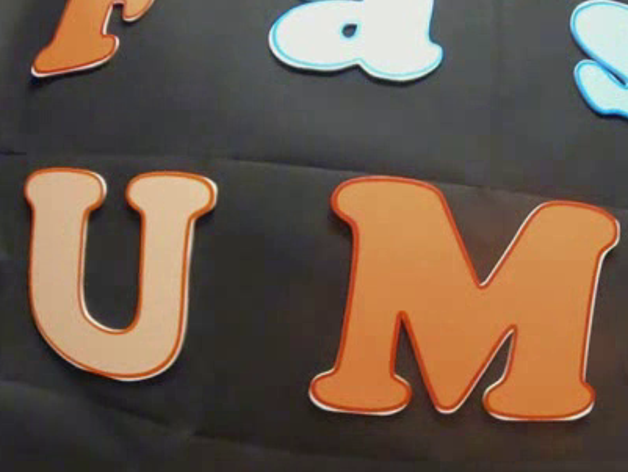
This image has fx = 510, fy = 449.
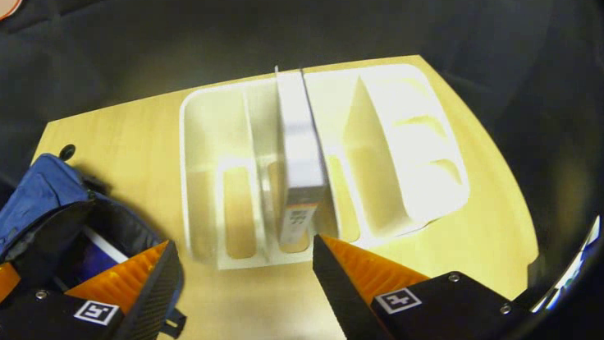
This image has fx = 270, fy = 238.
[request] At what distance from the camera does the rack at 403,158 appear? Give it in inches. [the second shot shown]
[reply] Roughly 12.4 inches from the viewpoint.
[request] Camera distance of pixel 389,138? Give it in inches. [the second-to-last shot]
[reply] 23.9 inches.
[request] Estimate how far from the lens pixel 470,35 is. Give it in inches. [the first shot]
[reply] It's roughly 24.4 inches from the lens.
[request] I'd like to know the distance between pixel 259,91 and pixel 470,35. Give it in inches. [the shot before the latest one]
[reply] Approximately 11.9 inches.
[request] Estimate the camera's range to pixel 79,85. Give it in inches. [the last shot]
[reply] It's about 15.8 inches away.
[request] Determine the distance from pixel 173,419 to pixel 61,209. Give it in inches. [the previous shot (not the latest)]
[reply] Close to 14.2 inches.
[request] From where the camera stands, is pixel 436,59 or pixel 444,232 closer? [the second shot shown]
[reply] Pixel 444,232 is closest.
